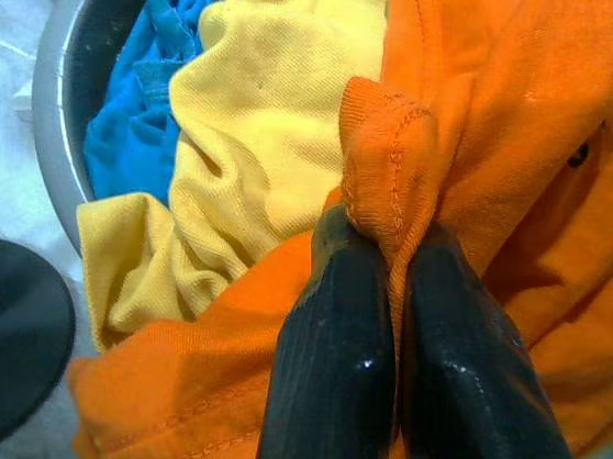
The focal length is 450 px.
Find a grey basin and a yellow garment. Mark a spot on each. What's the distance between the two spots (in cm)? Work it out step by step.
Grey basin: at (48, 85), depth ≈ 20.2 cm
Yellow garment: at (253, 150), depth ≈ 16.2 cm
Offset across the image ≈ 10.7 cm
Depth offset = 20.2 - 16.2 = 4.0 cm
Total distance = √(offset across the image² + depth offset²) = √(10.7² + 4.0²) = 11.4 cm
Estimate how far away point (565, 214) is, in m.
0.12
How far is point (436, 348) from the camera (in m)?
0.06
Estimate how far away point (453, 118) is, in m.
0.09
